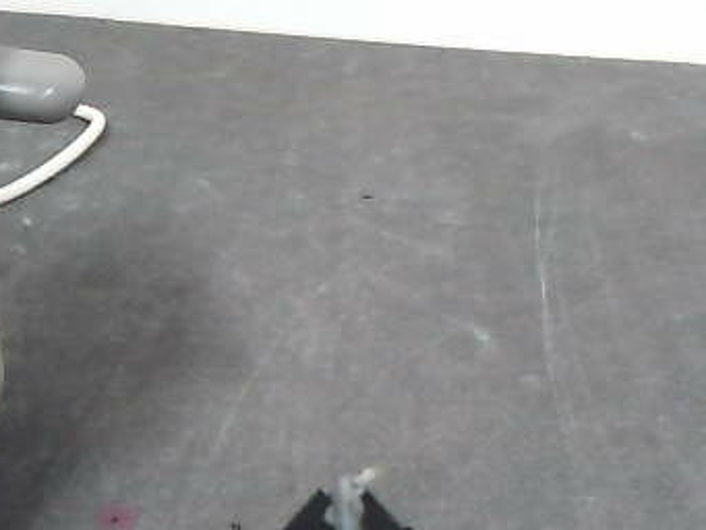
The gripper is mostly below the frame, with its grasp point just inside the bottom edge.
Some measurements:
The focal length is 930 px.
The gripper must shift which way to line up with the grey lever, left or right?
A) left
B) right
=> A
If we only count the gripper's forward direction, how far is the grey lever from the fingertips?
A) 27 cm
B) 13 cm
=> B
The grey lever: how far above or below the gripper axis, as the wrist camera sees it?
A) 5 cm down
B) 5 cm up
=> B
